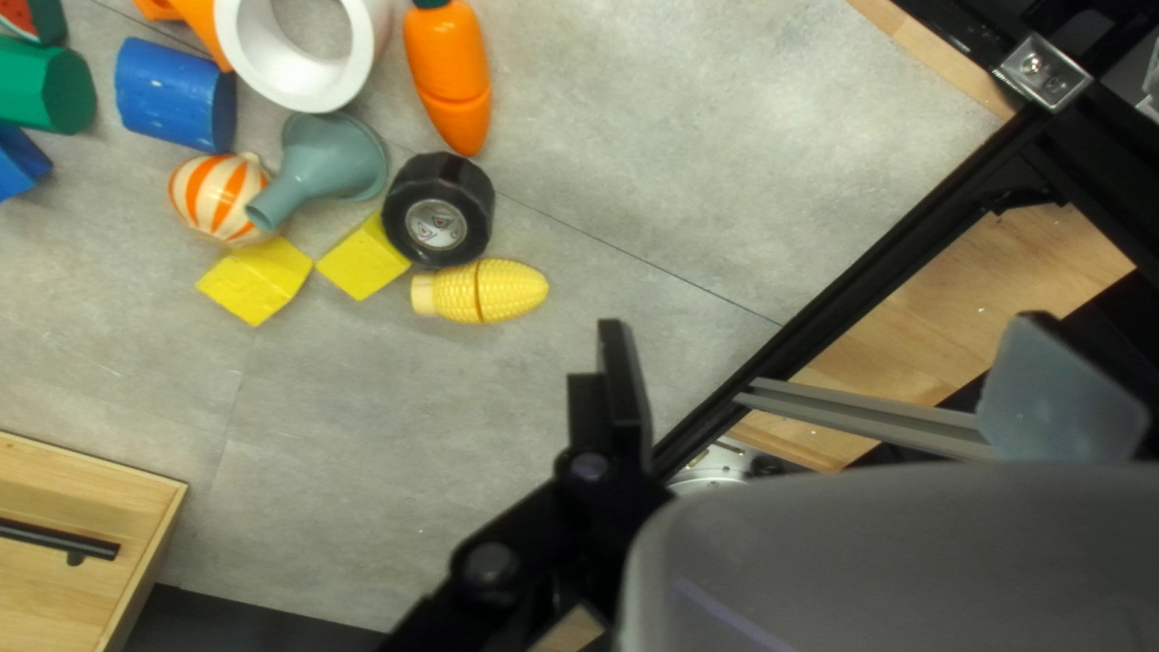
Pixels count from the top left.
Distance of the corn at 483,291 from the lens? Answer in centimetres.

36.7 cm

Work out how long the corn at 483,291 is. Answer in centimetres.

8.0 cm

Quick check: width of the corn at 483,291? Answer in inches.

1.4 in

